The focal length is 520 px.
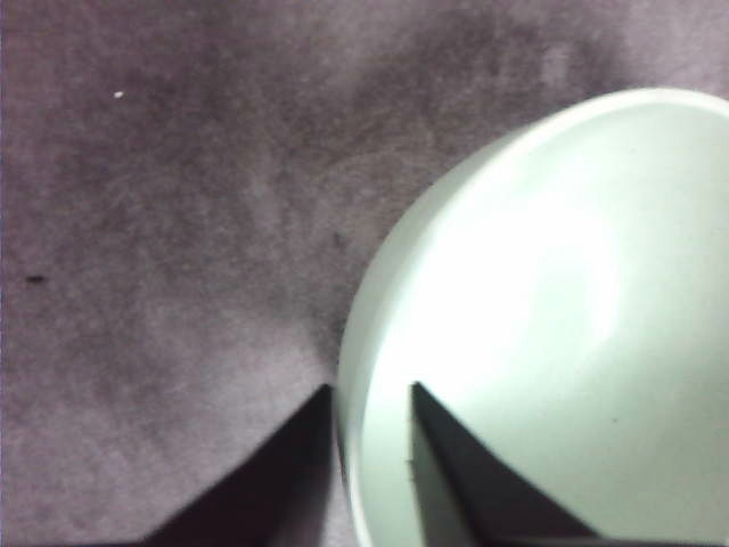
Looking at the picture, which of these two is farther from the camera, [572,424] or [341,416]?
[572,424]

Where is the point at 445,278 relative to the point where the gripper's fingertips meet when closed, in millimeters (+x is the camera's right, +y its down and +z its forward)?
(20, -28, 25)

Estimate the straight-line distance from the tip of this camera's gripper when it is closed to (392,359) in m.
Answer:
0.022

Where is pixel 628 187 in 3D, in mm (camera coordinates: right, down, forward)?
(70, -24, 143)

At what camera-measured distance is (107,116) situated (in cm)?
12.2

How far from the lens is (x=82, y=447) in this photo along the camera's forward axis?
0.445 ft

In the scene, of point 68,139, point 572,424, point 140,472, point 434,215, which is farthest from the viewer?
point 572,424

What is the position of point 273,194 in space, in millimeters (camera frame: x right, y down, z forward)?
(-26, -21, 138)

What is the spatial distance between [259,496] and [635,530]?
12.6 centimetres

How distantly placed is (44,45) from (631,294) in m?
0.172

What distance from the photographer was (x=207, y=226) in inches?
5.28

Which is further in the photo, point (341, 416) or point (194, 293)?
point (194, 293)

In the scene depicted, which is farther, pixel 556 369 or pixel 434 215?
pixel 556 369

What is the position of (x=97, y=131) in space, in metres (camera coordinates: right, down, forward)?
(-0.065, -0.033, 0.122)

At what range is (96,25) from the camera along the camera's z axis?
0.384 feet

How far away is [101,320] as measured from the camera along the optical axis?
0.428ft

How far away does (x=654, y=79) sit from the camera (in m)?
0.169

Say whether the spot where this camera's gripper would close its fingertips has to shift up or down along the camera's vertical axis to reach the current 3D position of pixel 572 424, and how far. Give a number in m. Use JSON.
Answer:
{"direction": "down", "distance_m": 0.018}

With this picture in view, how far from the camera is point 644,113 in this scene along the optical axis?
0.106 metres

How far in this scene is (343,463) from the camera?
95 mm

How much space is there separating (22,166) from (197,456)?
3.40 inches

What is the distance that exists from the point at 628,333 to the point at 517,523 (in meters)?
0.116

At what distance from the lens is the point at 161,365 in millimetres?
138

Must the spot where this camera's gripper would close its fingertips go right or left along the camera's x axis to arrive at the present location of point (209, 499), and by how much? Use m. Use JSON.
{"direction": "left", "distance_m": 0.025}

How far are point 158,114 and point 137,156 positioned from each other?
0.037ft

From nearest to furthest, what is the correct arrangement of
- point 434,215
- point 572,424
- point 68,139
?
point 434,215 → point 68,139 → point 572,424

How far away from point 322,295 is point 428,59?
2.86 inches
